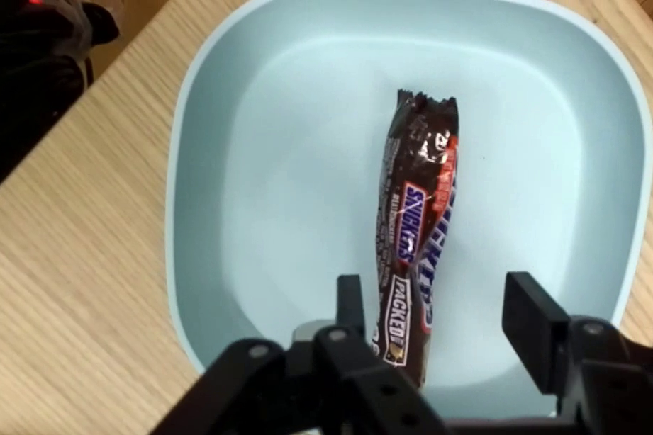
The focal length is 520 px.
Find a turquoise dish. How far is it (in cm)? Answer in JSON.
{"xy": [300, 176], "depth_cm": 23.2}
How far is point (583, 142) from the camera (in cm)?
22.0
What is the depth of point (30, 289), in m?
0.25
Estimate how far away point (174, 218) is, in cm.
20.9
